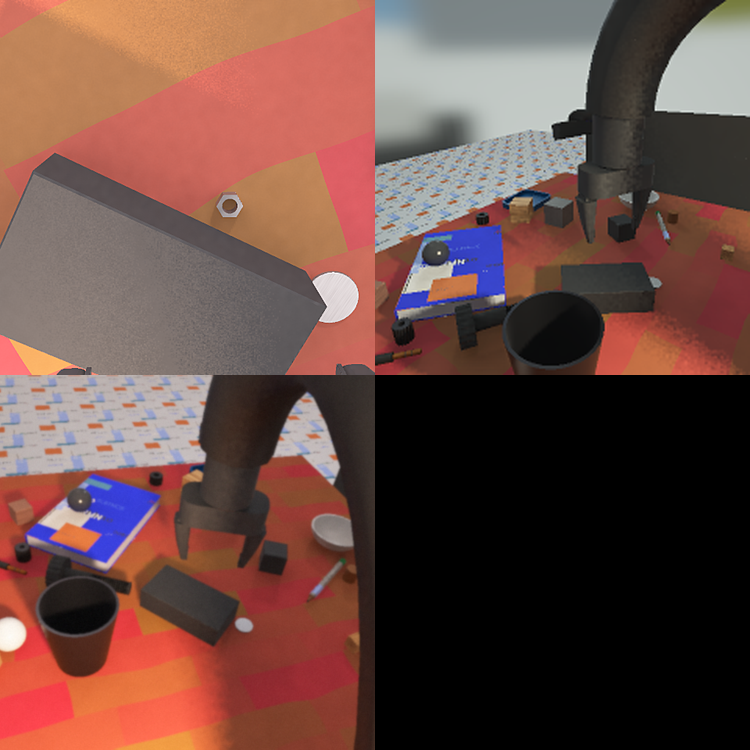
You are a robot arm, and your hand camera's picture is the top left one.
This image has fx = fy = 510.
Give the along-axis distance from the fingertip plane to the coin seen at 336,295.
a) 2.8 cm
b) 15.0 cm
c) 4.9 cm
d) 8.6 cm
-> d
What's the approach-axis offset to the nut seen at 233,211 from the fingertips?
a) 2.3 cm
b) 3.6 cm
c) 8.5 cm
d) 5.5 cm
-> c
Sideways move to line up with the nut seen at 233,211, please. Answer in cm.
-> 1.4 cm right
